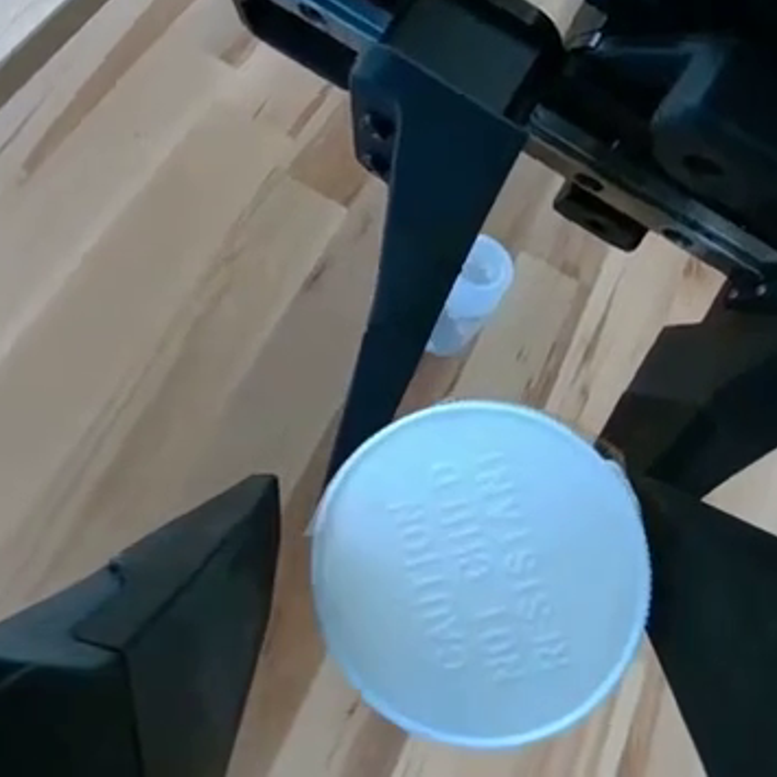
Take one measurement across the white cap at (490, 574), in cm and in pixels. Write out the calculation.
Real span ≈ 4.6 cm
Endpoints: (314, 574), (648, 574)
Span in pixels = 648 − 314 = 334 px
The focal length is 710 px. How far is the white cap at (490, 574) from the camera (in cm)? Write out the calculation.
Distance from the camera = focal length × real span ÷ span in pixels = 710 × 4.6 ÷ 334 = 9.8 cm
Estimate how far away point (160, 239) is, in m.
0.341
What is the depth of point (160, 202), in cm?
34.7
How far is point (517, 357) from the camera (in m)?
0.362
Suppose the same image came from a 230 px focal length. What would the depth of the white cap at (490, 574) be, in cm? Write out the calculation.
Distance from the camera = focal length × real span ÷ span in pixels = 230 × 4.6 ÷ 334 = 3.2 cm
